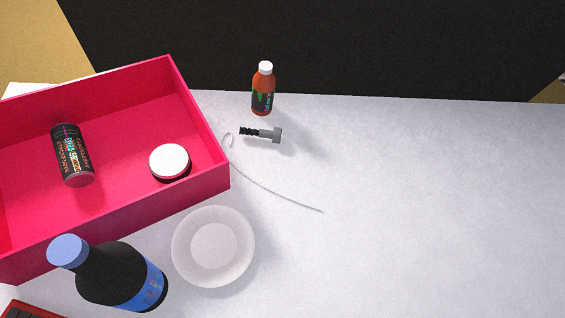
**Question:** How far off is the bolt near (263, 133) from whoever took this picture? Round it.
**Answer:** 71 cm

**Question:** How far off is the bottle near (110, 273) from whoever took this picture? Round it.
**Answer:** 35 cm

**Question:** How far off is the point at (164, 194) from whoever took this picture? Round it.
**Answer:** 54 cm

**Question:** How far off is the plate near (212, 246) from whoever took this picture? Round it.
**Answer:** 60 cm

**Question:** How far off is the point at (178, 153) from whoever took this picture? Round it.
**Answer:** 65 cm

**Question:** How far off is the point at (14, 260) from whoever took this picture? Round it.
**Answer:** 46 cm

